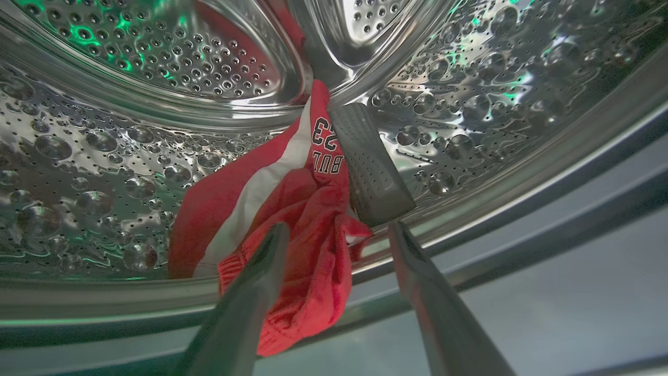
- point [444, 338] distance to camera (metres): 0.06
